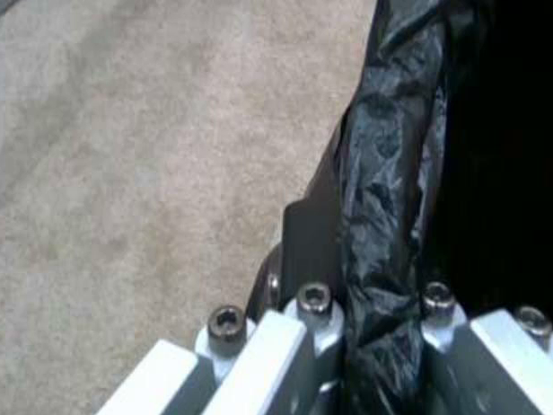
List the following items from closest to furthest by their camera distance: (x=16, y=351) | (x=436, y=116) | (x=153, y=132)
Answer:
(x=436, y=116), (x=16, y=351), (x=153, y=132)

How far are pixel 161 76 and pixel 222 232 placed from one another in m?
0.23

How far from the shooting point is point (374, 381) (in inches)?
3.55

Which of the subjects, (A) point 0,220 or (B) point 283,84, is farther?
(B) point 283,84

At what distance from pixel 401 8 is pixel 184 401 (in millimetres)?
90

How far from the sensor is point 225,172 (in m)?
0.54

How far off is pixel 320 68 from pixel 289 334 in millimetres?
625

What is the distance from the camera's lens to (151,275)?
1.487 ft

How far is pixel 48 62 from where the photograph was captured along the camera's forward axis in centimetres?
61.2

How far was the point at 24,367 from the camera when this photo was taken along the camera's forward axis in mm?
391

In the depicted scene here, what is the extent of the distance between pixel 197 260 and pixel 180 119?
176mm

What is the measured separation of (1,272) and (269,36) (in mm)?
453

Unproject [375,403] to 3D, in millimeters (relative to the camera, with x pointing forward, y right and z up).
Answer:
(90, 21, -30)

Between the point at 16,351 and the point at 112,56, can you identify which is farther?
the point at 112,56

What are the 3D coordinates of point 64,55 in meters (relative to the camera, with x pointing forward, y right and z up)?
(0.623, -0.293, 0.158)

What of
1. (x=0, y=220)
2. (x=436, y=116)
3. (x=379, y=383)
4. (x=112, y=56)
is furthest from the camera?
(x=112, y=56)

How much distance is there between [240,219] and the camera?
0.50 m

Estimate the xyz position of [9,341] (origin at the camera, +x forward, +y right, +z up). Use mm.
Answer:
(402, -234, -88)

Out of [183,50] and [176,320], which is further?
[183,50]

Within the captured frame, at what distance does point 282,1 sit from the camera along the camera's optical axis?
77.8cm

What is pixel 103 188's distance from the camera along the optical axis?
50.7 centimetres

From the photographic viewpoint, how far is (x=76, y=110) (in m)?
0.57

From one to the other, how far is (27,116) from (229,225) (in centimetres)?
27.6
